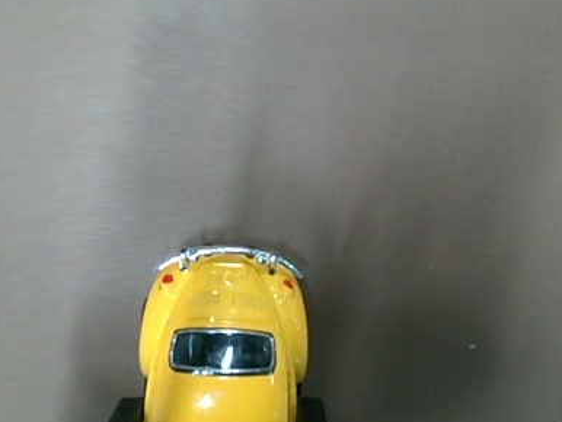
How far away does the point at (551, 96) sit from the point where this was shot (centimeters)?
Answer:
17.7 cm, roughly.
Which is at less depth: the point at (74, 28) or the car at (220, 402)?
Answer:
The car at (220, 402) is nearer the lens.
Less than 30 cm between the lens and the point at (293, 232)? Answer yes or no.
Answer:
Yes.
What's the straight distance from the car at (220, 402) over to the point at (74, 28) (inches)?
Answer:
Approximately 4.5 in.
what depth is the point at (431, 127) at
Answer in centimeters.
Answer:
About 17.5 cm.
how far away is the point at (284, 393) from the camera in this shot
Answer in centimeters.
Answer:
14.2 cm, roughly.
